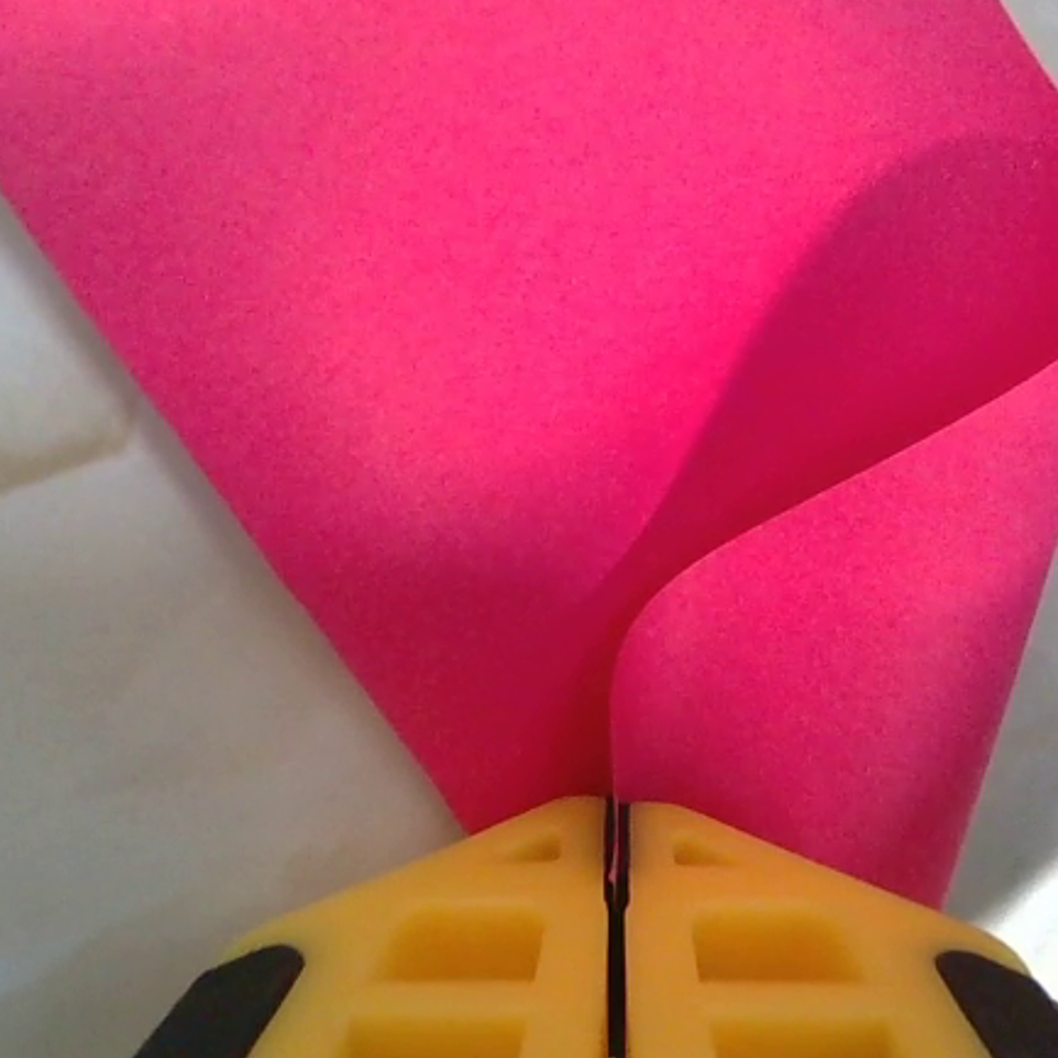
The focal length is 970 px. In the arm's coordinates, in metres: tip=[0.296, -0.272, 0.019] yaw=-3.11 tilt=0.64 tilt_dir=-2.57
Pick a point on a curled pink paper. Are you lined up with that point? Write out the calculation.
Curled pink paper: at (460, 323)
Going straight down, the gripper lands at: (593, 829)
Offset right in the picture ≈ -0.013 m
Offset up in the picture ≈ 0.050 m
Picture right, in the arm's axes = (cos(yaw), sin(yaw)) = (cos(-3.11), sin(-3.11)) = (-1.000, -0.032)
Picture up, in the arm's axes = (-sin(yaw), cos(yaw)) = (0.032, -1.000)
Move = offset right × picture right + offset up × picture up = -0.013 × (-1.000, -0.032) + 0.050 × (0.032, -1.000) = (0.015, -0.050) m
Goal = tip + move = (0.296, -0.272) + (0.015, -0.050) = (0.311, -0.322) m
Distance to move = √(0.015² + (-0.050)²) = 0.052 m
Lined up (within 0.02 m)? 0.052 ≥ 0.02, so no
